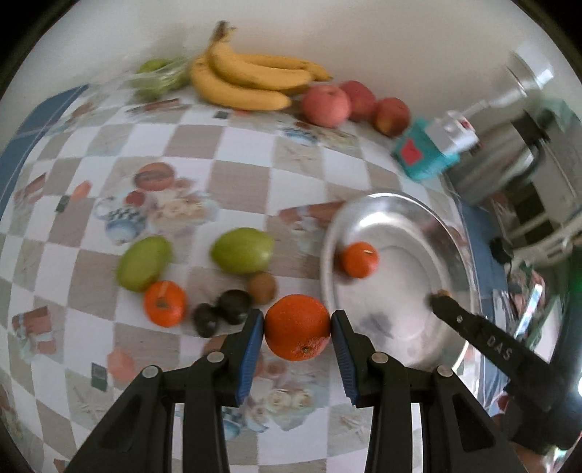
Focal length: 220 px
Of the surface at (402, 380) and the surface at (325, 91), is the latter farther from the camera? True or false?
true
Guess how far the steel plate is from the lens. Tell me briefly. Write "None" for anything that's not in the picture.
From the lens, the steel plate is about 261 millimeters away.
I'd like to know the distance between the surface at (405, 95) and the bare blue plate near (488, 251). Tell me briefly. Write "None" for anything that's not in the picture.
None
